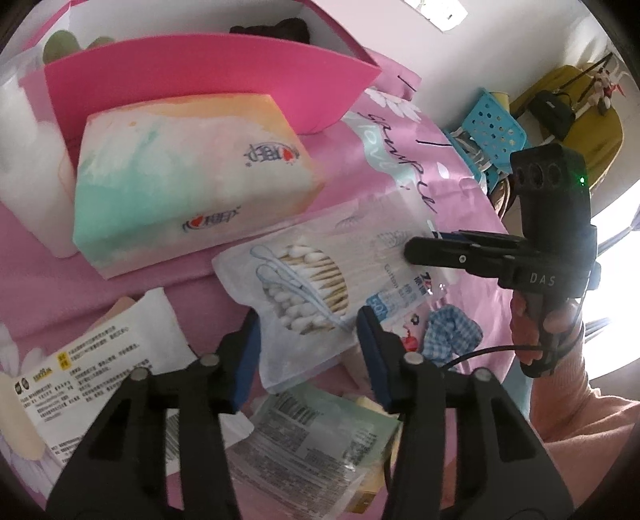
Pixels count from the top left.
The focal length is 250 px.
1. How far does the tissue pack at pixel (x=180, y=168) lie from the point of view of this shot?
Around 9 cm.
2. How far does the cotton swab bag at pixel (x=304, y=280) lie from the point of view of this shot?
Around 13 cm.
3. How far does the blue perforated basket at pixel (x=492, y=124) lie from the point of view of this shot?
Around 53 cm.
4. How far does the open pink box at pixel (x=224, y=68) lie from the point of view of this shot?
Around 11 cm.
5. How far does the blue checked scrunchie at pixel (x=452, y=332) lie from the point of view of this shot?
Around 14 cm.
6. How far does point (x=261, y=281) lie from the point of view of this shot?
Around 12 cm.
